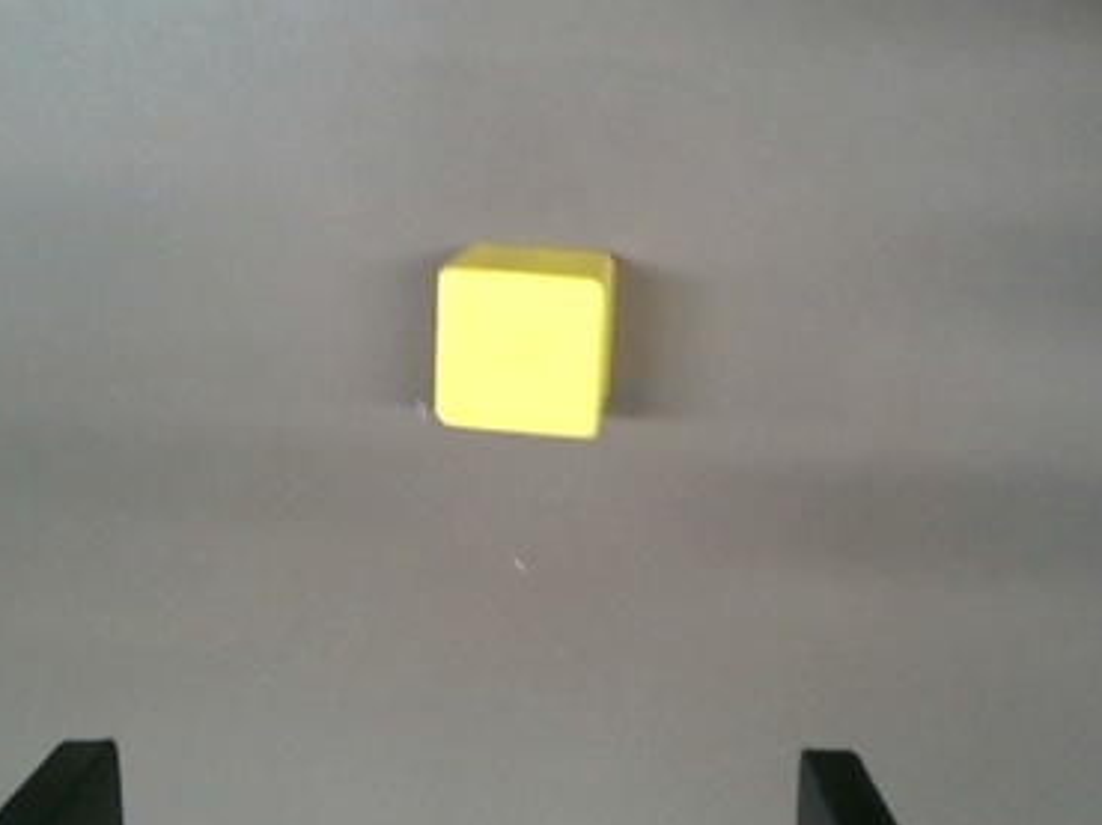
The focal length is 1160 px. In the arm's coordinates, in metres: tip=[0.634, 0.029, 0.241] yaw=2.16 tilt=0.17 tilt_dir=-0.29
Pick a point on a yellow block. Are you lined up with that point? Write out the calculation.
Yellow block: pixel (522, 346)
Where the gripper would land: (589, 414)
Gap right in the picture ≈ -0.020 m
Gap up in the picture ≈ 0.021 m
Picture right, in the arm's axes = (cos(yaw), sin(yaw)) = (cos(2.16), sin(2.16)) = (-0.556, 0.831)
Picture up, in the arm's axes = (-sin(yaw), cos(yaw)) = (-0.831, -0.556)
Move = gap right × picture right + gap up × picture up = -0.020 × (-0.556, 0.831) + 0.021 × (-0.831, -0.556) = (-0.006, -0.028) m
New position = tip + move = (0.634, 0.029) + (-0.006, -0.028) = (0.628, 0.001) m
Distance to move = √((-0.006)² + (-0.028)²) = 0.029 m
Lined up (within 0.02 m)? 0.029 ≥ 0.02, so no
